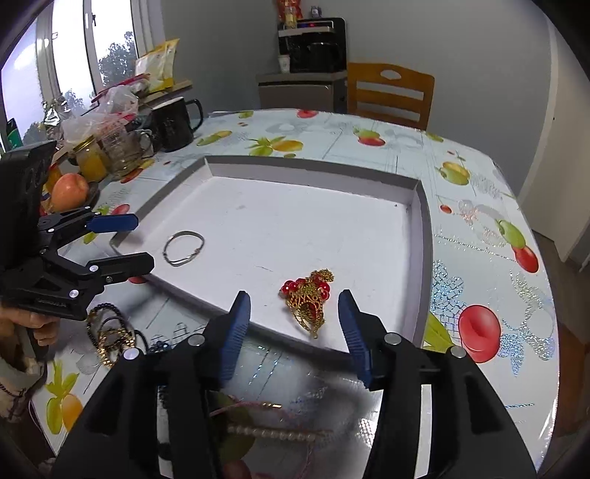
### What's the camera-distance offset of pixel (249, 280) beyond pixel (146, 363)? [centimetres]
Approximately 12.7 cm.

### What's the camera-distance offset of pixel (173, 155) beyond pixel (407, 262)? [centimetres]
Approximately 23.9 cm.

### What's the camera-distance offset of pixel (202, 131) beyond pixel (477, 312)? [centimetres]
Approximately 36.8 cm.

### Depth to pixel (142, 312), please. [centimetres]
Approximately 17.2 cm.

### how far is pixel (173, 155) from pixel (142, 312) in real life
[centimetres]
Approximately 37.5 cm.

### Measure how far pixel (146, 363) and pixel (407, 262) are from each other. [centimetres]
Approximately 19.8 cm.

